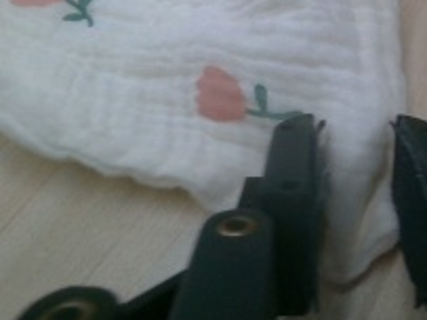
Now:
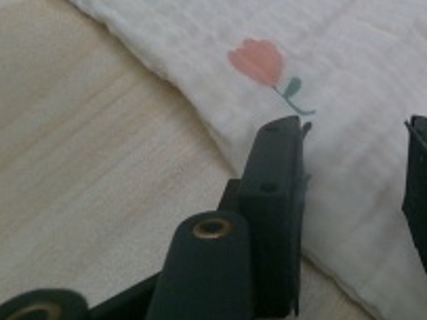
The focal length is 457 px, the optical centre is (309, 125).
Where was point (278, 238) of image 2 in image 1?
on the gripper
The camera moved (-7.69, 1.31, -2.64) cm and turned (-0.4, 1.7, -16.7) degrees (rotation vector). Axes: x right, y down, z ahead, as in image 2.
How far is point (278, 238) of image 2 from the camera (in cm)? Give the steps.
In image 1: it moves with the camera, so can't triangulate
Depth ≈ 6.8 cm
